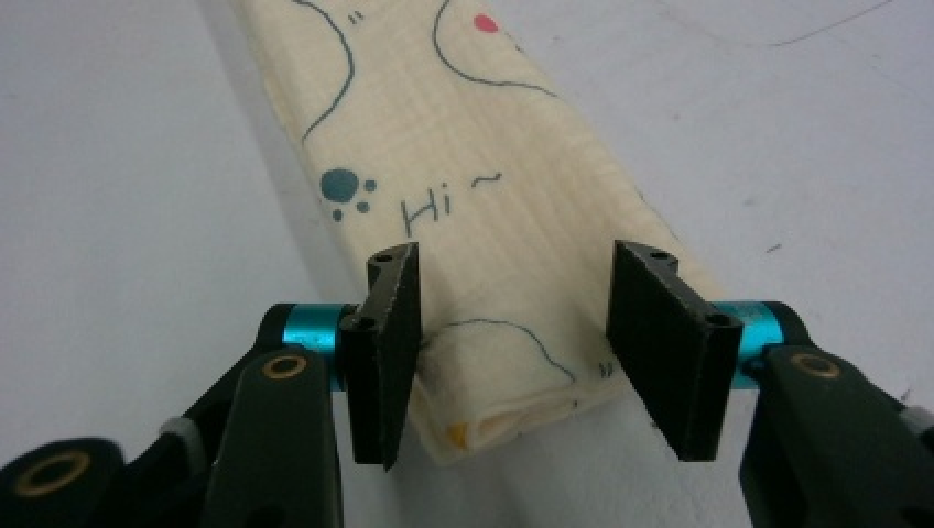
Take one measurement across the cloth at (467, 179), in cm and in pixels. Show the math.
Actual span ≈ 7.4 cm
Edge pixels: (340, 235), (586, 127)
Span in the image = √((586 - 340)² + (235 - 127)²) = 269 px
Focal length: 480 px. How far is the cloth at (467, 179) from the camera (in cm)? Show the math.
Depth = focal length × actual span / span in the image = 480 × 7.4 / 269 = 13.2 cm
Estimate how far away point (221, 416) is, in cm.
6.6
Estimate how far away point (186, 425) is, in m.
0.062
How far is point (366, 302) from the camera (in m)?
0.076
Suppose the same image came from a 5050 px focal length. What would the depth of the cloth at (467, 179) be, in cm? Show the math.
Depth = focal length × actual span / span in the image = 5050 × 7.4 / 269 = 138.9 cm
